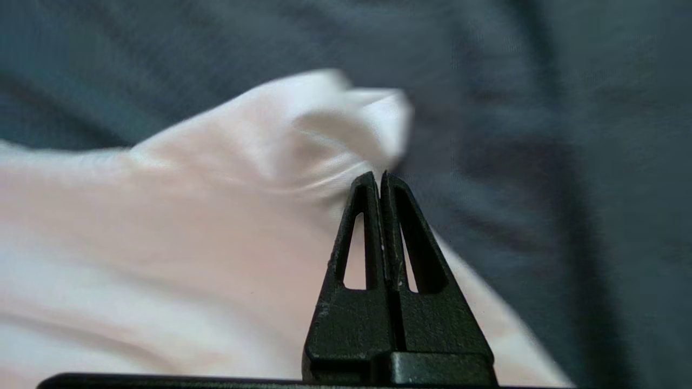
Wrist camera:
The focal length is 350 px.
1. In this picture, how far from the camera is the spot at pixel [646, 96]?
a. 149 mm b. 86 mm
a
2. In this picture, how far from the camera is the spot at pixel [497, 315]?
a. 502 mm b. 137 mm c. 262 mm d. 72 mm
b
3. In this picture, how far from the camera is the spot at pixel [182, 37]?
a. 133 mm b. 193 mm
b
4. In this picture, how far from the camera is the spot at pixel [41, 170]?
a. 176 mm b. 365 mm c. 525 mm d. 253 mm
a
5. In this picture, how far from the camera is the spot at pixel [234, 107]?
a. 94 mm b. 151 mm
b
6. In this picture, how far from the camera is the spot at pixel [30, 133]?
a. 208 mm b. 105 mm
a
